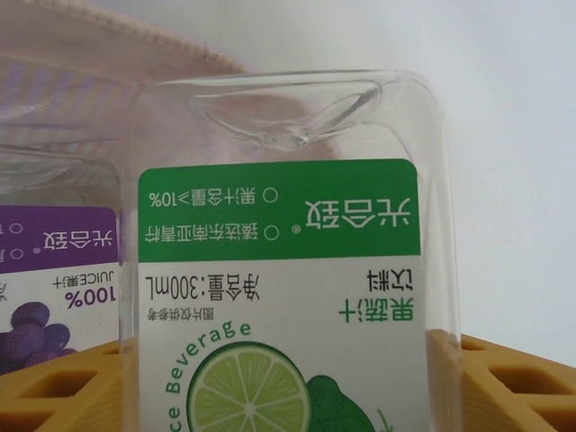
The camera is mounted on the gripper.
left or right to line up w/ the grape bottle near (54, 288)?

left

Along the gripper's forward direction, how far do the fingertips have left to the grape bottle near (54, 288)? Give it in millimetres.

12 mm

